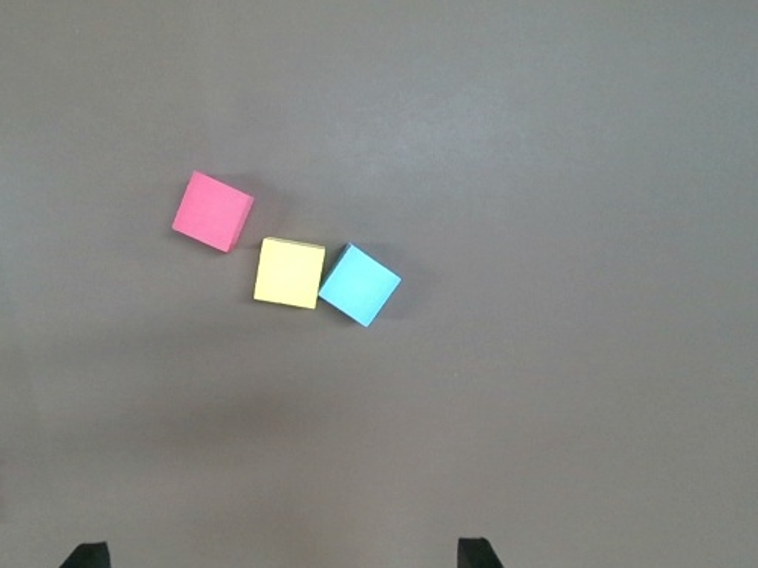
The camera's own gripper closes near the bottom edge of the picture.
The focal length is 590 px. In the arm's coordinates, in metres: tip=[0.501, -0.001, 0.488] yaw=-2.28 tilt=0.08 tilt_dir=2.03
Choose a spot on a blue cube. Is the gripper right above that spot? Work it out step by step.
Blue cube: at (359, 284)
Going straight down, the gripper lands at: (323, 306)
Gap right in the picture: about 0.036 m
Gap up in the picture: about 0.028 m
Picture right, in the arm's axes = (cos(yaw), sin(yaw)) = (cos(-2.28), sin(-2.28)) = (-0.651, -0.759)
Picture up, in the arm's axes = (-sin(yaw), cos(yaw)) = (0.759, -0.651)
Move = gap right * picture right + gap up * picture up = 0.036 * (-0.651, -0.759) + 0.028 * (0.759, -0.651) = (-0.002, -0.046) m
Target = tip + move = (0.501, -0.001) + (-0.002, -0.046) = (0.499, -0.047) m
Distance to move = sqrt((-0.002)^2 + (-0.046)^2) = 0.046 m
Lined up (within 0.02 m)? 0.046 >= 0.02, so no
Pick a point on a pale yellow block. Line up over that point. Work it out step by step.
Pale yellow block: at (287, 274)
Going straight down, the gripper lands at: (323, 306)
Gap right in the picture: about -0.034 m
Gap up in the picture: about 0.039 m
Picture right, in the arm's axes = (cos(yaw), sin(yaw)) = (cos(-2.28), sin(-2.28)) = (-0.651, -0.759)
Picture up, in the arm's axes = (-sin(yaw), cos(yaw)) = (0.759, -0.651)
Move = gap right * picture right + gap up * picture up = -0.034 * (-0.651, -0.759) + 0.039 * (0.759, -0.651) = (0.052, 0.000) m
Target = tip + move = (0.501, -0.001) + (0.052, 0.000) = (0.553, -0.001) m
Distance to move = sqrt(0.052^2 + 0.000^2) = 0.052 m
Lined up already (within 0.02 m)? 0.052 >= 0.02, so no
